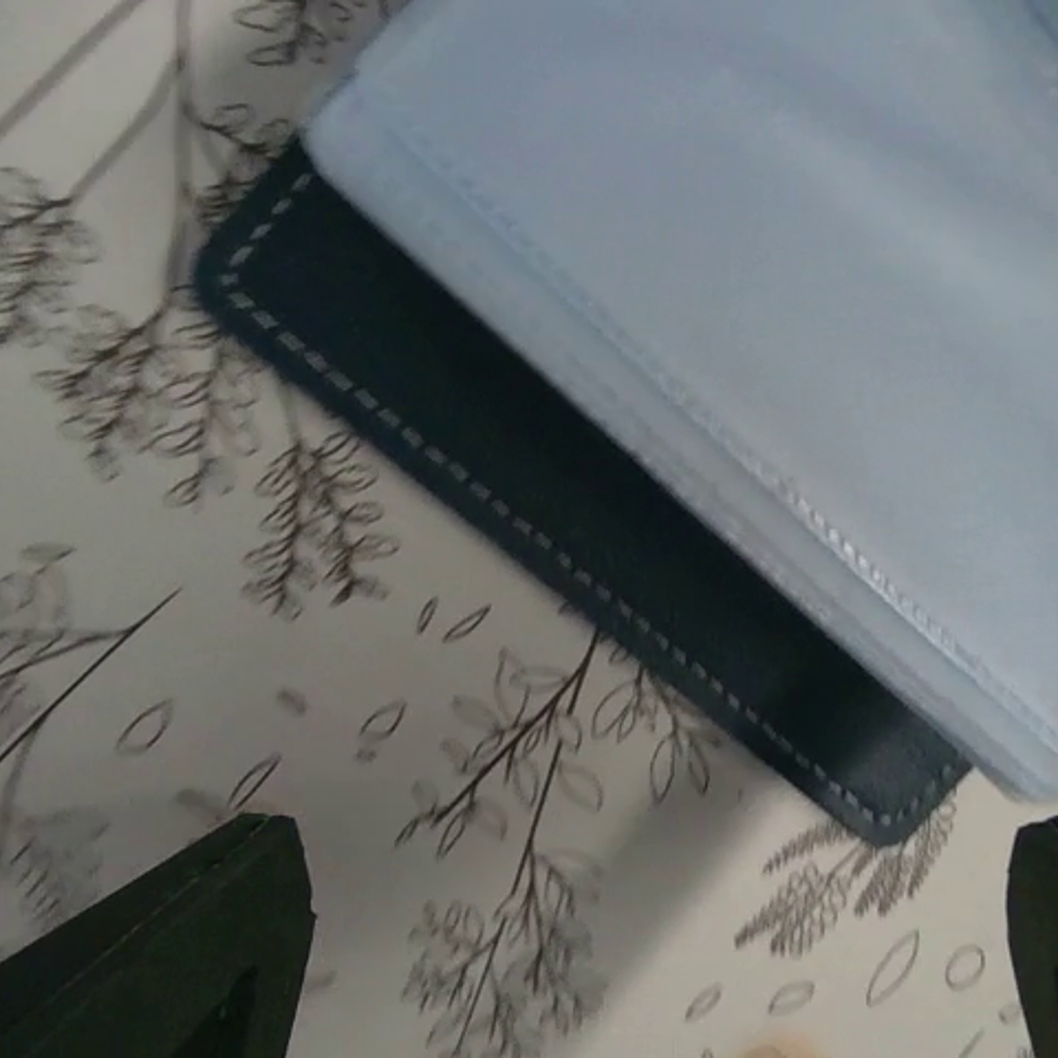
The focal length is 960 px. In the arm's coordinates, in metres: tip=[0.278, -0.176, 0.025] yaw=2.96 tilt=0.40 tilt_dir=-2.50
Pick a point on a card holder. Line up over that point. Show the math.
Card holder: pixel (320, 296)
Where the gripper would land: (621, 795)
Error right in the image ≈ -0.029 m
Error up in the image ≈ 0.058 m
Image right, in the arm's axes = (cos(yaw), sin(yaw)) = (cos(2.96), sin(2.96)) = (-0.984, 0.181)
Image up, in the arm's axes = (-sin(yaw), cos(yaw)) = (-0.181, -0.984)
Move = error right × image right + error up × image up = -0.029 × (-0.984, 0.181) + 0.058 × (-0.181, -0.984) = (0.018, -0.062) m
Target = tip + move = (0.278, -0.176) + (0.018, -0.062) = (0.296, -0.238) m
Distance to move = √(0.018² + (-0.062)²) = 0.065 m
Lined up before the move (within 0.02 m)? 0.065 ≥ 0.02, so no
